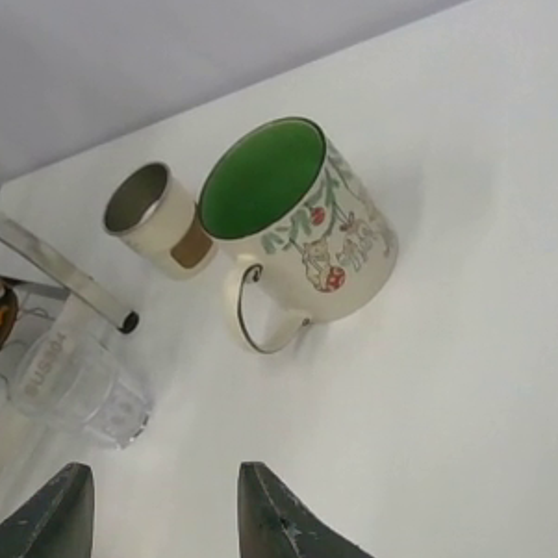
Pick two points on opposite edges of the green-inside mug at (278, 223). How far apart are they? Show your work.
Physical size ≈ 14.2 cm
Opposite edges: (233, 147), (336, 319)
Size in the image = √((336 - 233)² + (319 - 147)²) = 200 px
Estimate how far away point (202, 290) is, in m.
0.641
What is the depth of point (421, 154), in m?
0.552
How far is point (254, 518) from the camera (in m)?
0.118
